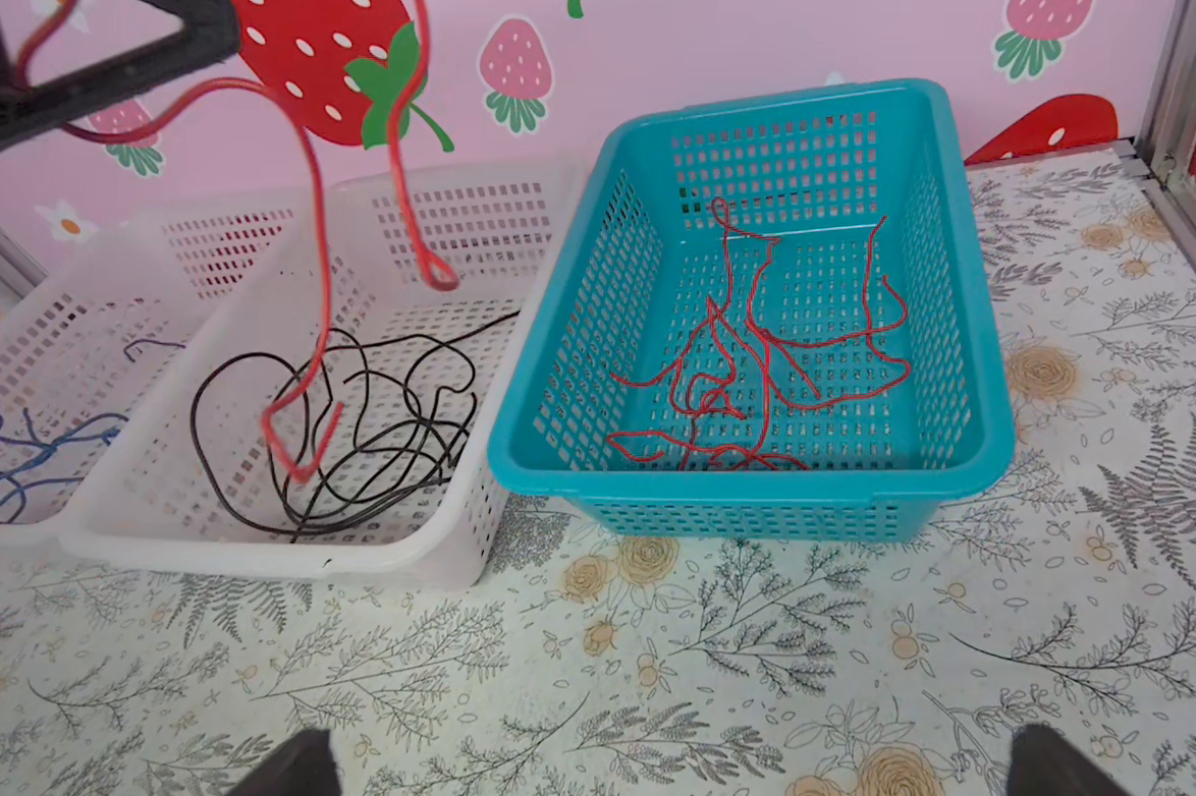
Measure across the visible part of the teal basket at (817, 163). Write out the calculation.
Real span ≈ 26.2 cm
Edge pixels: (516, 369), (987, 293)
Span in the image = √((987 - 516)² + (369 - 293)²) = 477 px
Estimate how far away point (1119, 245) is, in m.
0.503
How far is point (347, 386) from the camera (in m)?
0.582
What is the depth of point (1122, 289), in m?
0.476
